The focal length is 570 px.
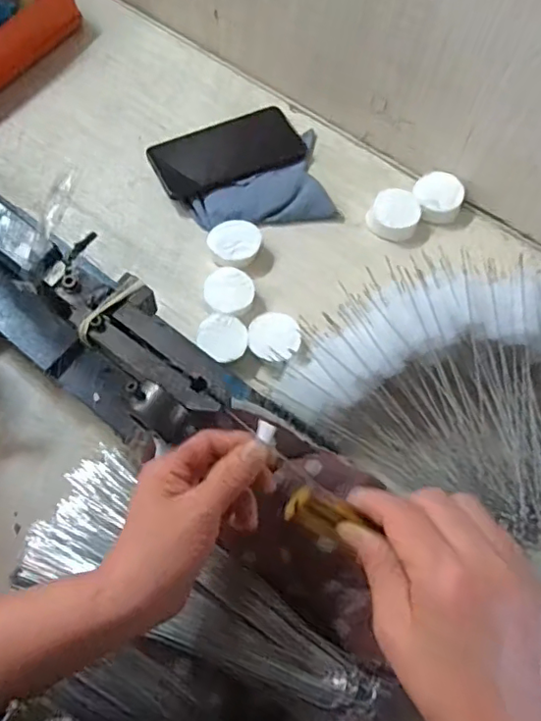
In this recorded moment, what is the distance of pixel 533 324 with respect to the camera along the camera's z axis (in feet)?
1.56

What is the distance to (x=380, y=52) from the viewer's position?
542 mm

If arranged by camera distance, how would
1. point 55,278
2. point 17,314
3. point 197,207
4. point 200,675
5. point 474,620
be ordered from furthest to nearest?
point 197,207 → point 17,314 → point 200,675 → point 55,278 → point 474,620

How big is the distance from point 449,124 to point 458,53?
0.07 m

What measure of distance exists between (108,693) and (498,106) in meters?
0.57

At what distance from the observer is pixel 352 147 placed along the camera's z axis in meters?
0.64

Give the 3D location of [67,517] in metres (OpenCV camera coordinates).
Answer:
(-0.168, 0.128, 0.462)

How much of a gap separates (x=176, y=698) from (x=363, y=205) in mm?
474

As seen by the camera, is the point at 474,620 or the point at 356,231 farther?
the point at 356,231

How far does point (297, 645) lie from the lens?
1.328ft

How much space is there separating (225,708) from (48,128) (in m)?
0.59

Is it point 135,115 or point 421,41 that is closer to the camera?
point 421,41

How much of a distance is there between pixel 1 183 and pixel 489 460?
21.80 inches

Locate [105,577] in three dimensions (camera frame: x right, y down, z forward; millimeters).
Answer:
(-93, 120, 317)

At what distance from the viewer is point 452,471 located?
489 millimetres

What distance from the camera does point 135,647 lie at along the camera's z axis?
0.43 metres

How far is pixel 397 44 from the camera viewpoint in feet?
1.72

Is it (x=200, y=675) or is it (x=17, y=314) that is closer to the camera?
(x=200, y=675)

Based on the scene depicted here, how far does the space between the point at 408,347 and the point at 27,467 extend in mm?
338

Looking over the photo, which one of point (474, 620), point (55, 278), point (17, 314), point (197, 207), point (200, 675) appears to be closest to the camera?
point (474, 620)

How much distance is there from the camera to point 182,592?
32.9cm

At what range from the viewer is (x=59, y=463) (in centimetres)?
48.9

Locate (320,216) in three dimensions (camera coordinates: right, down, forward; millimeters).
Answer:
(49, -149, 588)
